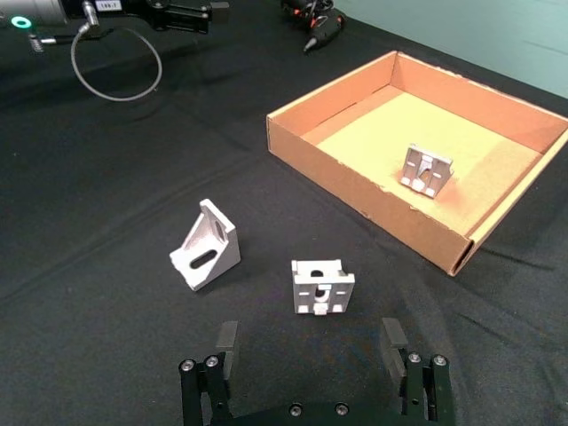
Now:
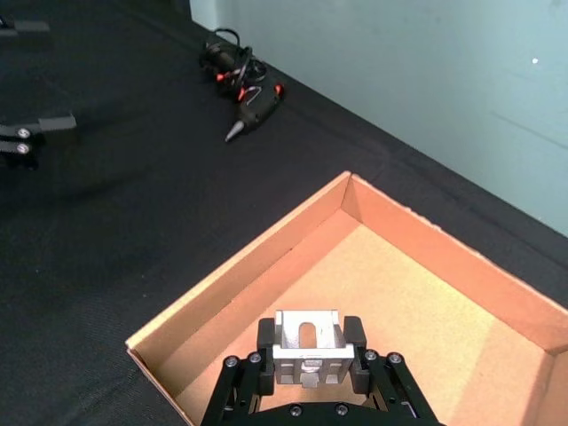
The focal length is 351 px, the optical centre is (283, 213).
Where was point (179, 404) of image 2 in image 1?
[293, 164]
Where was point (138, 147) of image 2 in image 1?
[244, 57]
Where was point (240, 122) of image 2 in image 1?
[314, 38]
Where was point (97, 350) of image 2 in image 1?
[240, 144]
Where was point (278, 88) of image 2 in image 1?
[339, 19]
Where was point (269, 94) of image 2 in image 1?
[333, 21]
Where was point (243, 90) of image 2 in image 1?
[314, 20]
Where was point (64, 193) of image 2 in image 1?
[202, 79]
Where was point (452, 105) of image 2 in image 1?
[487, 41]
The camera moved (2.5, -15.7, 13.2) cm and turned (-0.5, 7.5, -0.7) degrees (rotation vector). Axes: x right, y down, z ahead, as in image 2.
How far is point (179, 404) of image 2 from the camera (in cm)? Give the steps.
In image 1: (293, 164)
Lens distortion: small
Corrected for the turn = (293, 164) rotated by (0.5, -7.5, 0.7) degrees = (248, 160)
Parallax in y = 160 − 404 = -244 px
Pixels from centre = 160 − 213 = -53 px
Depth = (focal length × move down − pixels from centre × move ahead) ÷ parallax = (351 × (-15.7) − (-53) × 13.2) ÷ (-244) = (-5510.7 − (-699.6)) ÷ (-244) = -4811.1 ÷ (-244) = 19.7 cm
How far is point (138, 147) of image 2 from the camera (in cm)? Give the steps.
In image 1: (244, 57)
Lens distortion: small
Corrected for the turn = (244, 57) rotated by (0.5, -7.5, 0.7) degrees = (198, 49)
Parallax in y = 49 − 147 = -98 px
Pixels from centre = 49 − 213 = -164 px
Depth = (focal length × move down − pixels from centre × move ahead) ÷ parallax = (351 × (-15.7) − (-164) × 13.2) ÷ (-98) = (-5510.7 − (-2164.8)) ÷ (-98) = -3345.9 ÷ (-98) = 34.1 cm
